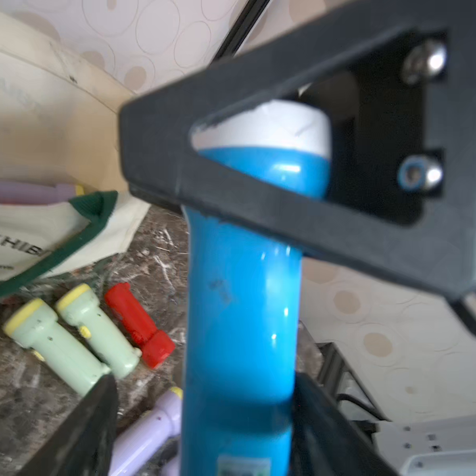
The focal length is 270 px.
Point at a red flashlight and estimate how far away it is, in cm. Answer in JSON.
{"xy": [156, 346], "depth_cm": 36.5}
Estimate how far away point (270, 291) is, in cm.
7.0
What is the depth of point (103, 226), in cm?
19.6
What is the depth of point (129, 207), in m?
0.265
